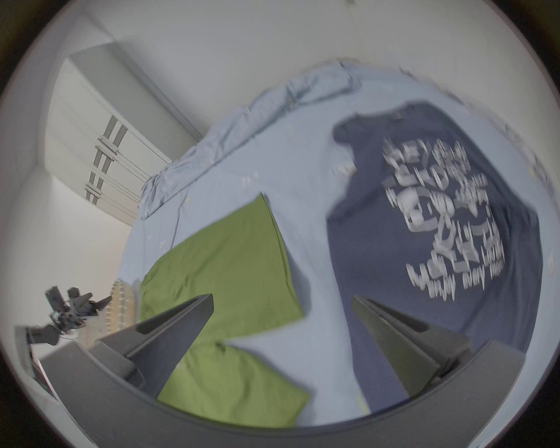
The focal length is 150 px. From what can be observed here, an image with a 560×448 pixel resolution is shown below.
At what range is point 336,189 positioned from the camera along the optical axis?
236mm

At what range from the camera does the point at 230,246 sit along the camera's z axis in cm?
27.7

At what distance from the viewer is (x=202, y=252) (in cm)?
30.2

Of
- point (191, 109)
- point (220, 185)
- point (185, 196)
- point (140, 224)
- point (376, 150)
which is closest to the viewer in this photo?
point (376, 150)

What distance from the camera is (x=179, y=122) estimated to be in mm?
1156

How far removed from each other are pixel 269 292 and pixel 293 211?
13.5cm

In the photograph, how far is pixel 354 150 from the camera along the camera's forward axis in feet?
0.79

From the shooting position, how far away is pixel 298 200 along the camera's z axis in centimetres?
26.0

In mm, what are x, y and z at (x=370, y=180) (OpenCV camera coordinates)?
(128, -61, 188)

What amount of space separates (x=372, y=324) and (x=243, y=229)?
0.830 ft

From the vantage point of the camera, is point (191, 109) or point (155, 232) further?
point (191, 109)

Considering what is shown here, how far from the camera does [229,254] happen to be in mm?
269

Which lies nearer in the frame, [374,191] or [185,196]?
[374,191]

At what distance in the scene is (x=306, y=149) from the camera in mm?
322

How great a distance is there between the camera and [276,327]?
6.45 inches

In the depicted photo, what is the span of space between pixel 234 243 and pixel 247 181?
0.16 m

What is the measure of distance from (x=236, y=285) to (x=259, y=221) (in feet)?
0.39

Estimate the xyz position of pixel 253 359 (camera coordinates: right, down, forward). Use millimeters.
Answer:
(-34, 172, 152)

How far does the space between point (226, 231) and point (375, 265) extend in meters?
0.27

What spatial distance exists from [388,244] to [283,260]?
0.14 meters

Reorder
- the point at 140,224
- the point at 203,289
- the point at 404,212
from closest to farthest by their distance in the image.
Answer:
the point at 404,212 < the point at 203,289 < the point at 140,224

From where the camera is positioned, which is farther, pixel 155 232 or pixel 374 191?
pixel 155 232

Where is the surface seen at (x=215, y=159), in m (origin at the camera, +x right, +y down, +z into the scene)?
(-0.246, -0.245, 0.525)
